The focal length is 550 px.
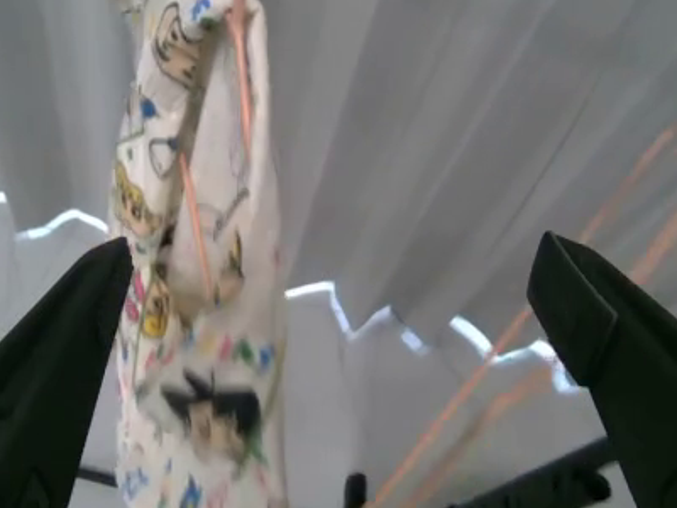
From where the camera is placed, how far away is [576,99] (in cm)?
83.8

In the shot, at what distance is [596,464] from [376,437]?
2.571 ft

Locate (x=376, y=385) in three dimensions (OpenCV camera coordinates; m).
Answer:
(0.083, 0.300, 1.254)

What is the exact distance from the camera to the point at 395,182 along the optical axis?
3.314 feet

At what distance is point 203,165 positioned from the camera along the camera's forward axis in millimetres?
250

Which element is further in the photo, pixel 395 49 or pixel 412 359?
pixel 412 359

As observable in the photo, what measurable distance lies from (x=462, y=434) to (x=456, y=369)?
0.506ft

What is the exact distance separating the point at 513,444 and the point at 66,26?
1236 millimetres

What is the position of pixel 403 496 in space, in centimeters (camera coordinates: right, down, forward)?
(13.2, 50.5, 113.7)

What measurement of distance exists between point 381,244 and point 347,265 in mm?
131

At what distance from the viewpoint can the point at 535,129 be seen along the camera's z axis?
2.907 feet

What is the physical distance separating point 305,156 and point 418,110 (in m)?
0.226

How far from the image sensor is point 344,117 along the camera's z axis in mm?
922

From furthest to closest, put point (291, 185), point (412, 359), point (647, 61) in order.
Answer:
point (412, 359)
point (291, 185)
point (647, 61)

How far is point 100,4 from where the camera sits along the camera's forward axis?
0.822 meters

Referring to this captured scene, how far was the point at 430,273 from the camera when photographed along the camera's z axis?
1177 millimetres

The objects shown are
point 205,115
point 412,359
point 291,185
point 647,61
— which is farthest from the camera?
point 412,359

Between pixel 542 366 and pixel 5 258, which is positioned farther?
pixel 542 366

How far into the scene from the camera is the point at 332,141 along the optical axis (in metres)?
0.960

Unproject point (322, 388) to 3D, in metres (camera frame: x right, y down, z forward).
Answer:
(-0.039, 0.300, 1.213)

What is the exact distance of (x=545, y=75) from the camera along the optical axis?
814 millimetres

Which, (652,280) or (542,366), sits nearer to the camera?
(652,280)

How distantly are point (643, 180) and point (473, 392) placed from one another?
615 millimetres
